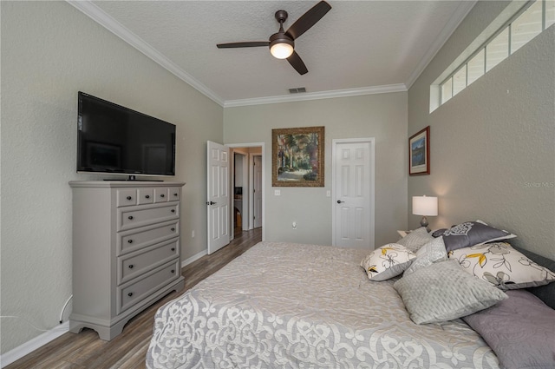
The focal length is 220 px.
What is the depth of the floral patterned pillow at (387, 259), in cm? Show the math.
Edges: (367, 278), (412, 251)
Physical size: about 36.1 cm
Size in pixels = sqrt((412 - 367)^2 + (278 - 251)^2) = 52 px
Distance from the camera = focal length * physical size / size in pixels = 220 * 36.1 / 52 = 152.7 cm
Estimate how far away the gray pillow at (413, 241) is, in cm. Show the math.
Edges: (404, 246), (426, 228)
Physical size: about 23.6 cm
Size in pixels = sqrt((426 - 404)^2 + (246 - 228)^2) = 28 px
Distance from the camera = focal length * physical size / size in pixels = 220 * 23.6 / 28 = 185.4 cm
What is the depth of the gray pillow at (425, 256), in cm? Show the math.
Edges: (402, 274), (447, 256)
Physical size: about 31.7 cm
Size in pixels = sqrt((447 - 402)^2 + (274 - 256)^2) = 48 px
Distance from the camera = focal length * physical size / size in pixels = 220 * 31.7 / 48 = 145.3 cm
